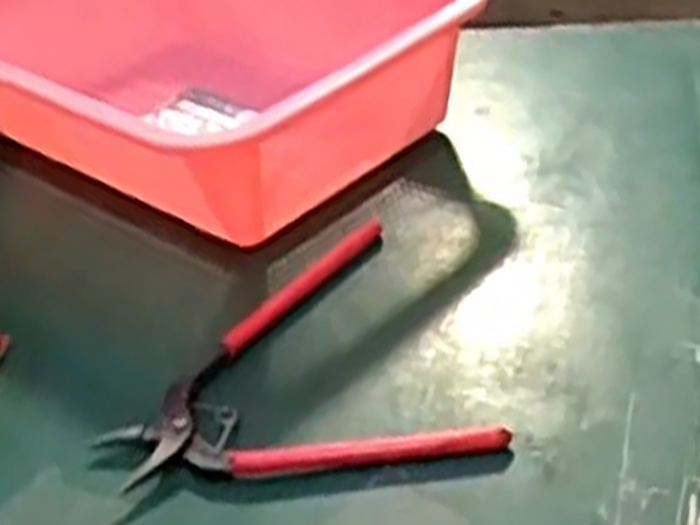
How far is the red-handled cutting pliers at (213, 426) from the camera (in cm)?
49.4
